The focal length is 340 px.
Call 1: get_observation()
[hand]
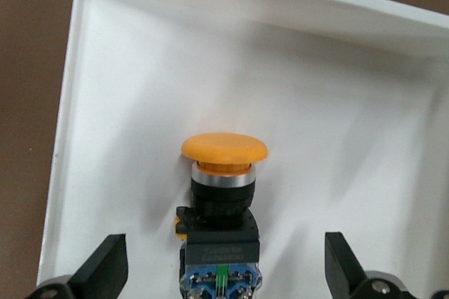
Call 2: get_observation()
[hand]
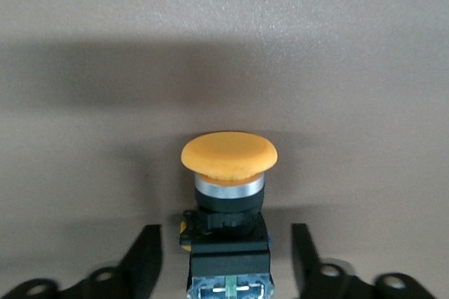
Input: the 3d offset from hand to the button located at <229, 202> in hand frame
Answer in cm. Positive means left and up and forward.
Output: (-0.4, +3.0, -3.1)
